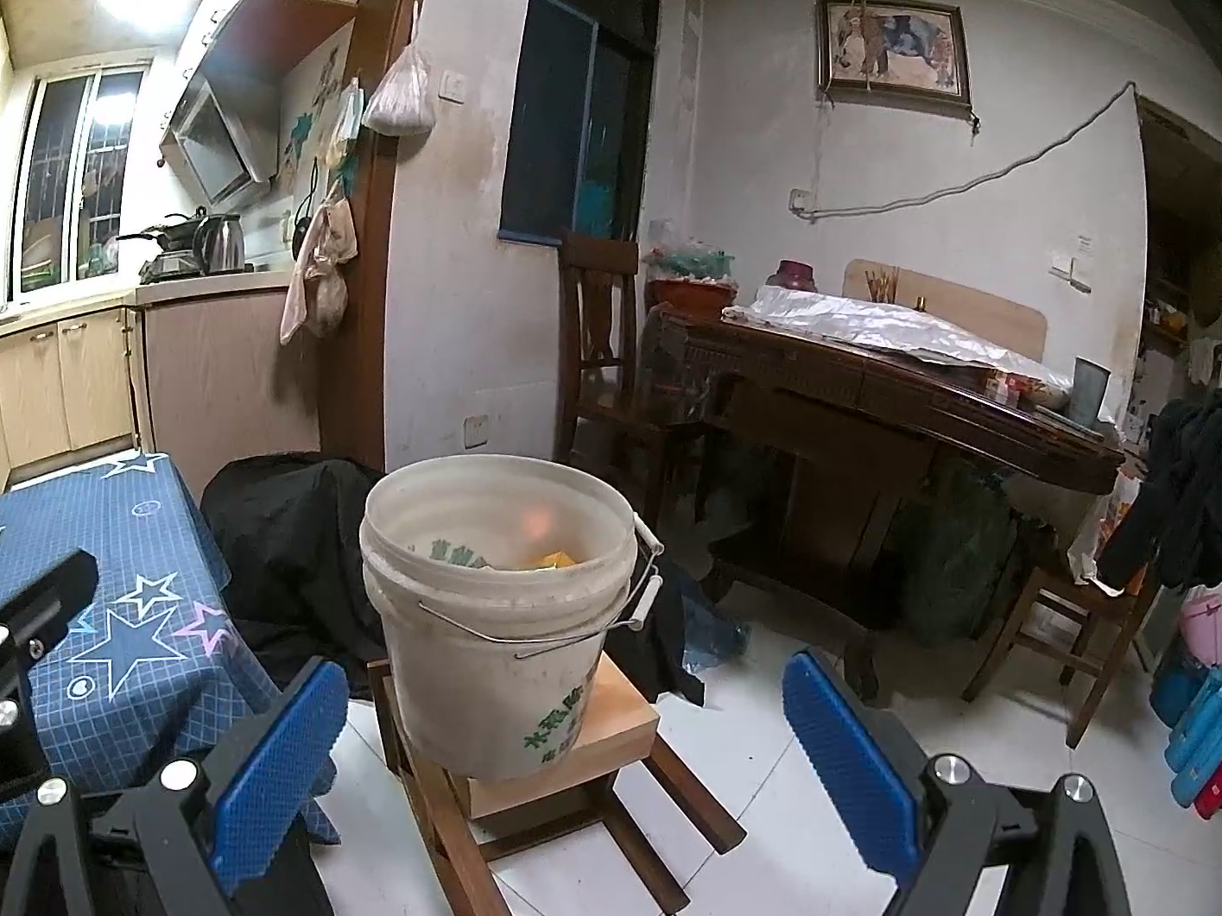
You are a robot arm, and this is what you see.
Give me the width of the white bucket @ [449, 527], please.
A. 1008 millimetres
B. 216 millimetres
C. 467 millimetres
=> B. 216 millimetres
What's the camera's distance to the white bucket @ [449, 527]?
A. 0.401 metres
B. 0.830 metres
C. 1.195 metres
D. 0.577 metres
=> D. 0.577 metres
